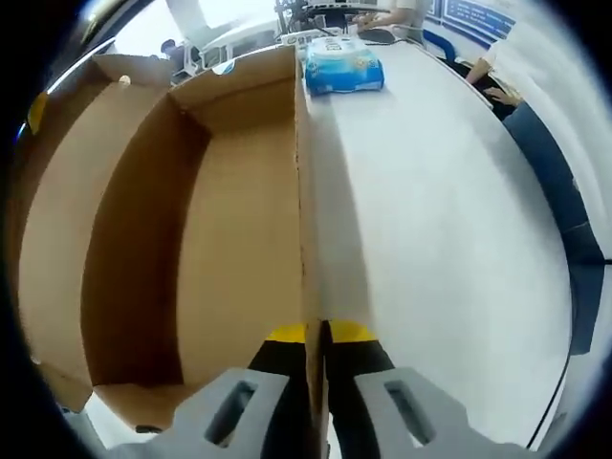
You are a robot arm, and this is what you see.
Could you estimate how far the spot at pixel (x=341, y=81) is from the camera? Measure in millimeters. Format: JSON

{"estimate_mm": 196}

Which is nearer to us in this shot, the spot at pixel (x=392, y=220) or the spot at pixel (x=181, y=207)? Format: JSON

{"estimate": "spot at pixel (x=392, y=220)"}

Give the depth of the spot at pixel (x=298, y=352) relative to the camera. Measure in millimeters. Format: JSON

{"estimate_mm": 75}

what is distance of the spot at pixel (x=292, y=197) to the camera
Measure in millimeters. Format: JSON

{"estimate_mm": 163}

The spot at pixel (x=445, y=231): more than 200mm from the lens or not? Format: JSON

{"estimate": false}

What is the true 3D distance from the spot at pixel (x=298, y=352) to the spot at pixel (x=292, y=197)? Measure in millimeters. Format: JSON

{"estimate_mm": 119}

